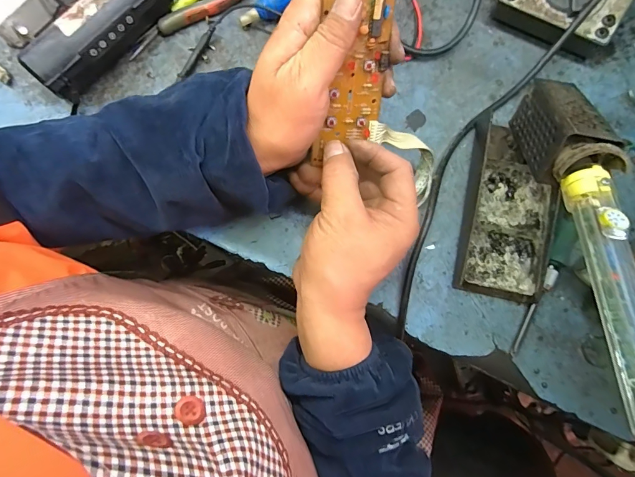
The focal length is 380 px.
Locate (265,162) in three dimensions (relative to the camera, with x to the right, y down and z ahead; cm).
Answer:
(-3.7, -5.5, 27.3)

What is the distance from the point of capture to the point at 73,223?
298 millimetres

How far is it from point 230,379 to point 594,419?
30.1cm

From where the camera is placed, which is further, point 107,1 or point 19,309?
point 107,1

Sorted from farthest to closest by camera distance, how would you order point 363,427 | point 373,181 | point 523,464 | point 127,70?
point 523,464 → point 127,70 → point 373,181 → point 363,427

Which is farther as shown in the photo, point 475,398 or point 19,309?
point 475,398

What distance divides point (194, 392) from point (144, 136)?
174 millimetres

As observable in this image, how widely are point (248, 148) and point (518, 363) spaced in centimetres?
28.7

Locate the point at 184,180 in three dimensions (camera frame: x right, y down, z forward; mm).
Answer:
(-94, -41, 270)

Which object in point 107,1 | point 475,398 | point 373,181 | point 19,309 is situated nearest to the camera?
point 19,309

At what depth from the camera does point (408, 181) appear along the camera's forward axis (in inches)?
10.86

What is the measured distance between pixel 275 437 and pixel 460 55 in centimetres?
38.1

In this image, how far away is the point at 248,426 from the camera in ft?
0.73

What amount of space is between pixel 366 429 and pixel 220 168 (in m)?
0.20

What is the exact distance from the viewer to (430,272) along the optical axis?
1.142 feet

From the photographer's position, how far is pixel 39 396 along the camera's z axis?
0.18m

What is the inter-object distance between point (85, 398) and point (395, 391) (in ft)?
0.62

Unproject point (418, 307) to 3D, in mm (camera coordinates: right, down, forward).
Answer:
(90, 61, 343)

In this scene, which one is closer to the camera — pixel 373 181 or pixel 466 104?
pixel 373 181

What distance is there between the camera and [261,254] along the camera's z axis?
356mm

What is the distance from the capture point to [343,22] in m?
0.23

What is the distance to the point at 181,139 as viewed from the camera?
261mm

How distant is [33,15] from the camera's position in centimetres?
37.6
